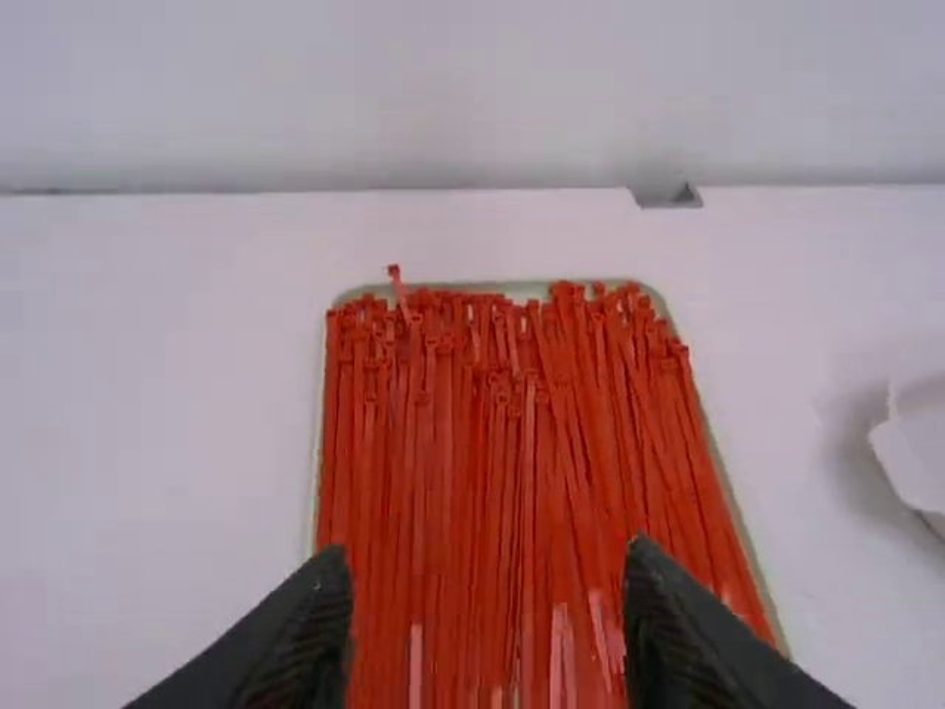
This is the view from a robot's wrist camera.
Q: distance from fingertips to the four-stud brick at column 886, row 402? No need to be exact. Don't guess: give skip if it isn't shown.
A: skip
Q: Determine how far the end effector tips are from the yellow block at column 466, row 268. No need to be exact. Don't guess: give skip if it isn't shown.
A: skip
